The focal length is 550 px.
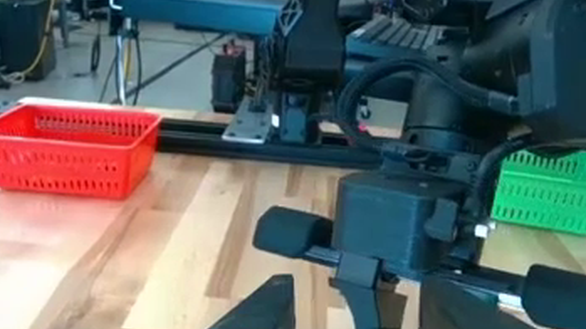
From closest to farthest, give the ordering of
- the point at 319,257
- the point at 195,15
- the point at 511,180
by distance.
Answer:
the point at 319,257 → the point at 511,180 → the point at 195,15

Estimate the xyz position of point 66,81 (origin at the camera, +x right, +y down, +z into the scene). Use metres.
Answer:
(-1.513, -0.549, 3.725)

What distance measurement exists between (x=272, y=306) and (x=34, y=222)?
1.413ft

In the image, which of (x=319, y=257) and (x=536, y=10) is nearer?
(x=536, y=10)

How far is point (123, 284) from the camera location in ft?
1.269

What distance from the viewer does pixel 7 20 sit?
370.2 centimetres

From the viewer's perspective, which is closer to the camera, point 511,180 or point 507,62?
point 507,62

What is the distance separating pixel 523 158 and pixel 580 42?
1.366 ft

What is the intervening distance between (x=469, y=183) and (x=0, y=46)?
4094 mm

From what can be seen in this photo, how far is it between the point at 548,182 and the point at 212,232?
0.310 metres

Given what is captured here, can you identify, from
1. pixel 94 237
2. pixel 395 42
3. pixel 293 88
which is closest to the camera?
pixel 94 237

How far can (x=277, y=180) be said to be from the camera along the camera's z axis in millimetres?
587

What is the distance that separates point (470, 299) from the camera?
0.297 feet

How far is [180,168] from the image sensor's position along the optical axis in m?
0.598

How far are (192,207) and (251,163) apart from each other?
129 millimetres

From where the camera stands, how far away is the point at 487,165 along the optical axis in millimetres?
251

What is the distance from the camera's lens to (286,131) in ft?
2.108

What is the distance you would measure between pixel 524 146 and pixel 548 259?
27.3 cm

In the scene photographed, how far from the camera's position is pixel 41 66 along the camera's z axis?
3.833m

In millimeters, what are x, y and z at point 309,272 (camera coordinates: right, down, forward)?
(13, 84, 417)

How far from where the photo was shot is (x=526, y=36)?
0.215 m

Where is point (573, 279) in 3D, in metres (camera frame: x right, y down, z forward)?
(0.126, 0.052, 0.236)

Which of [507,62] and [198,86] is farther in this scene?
[198,86]
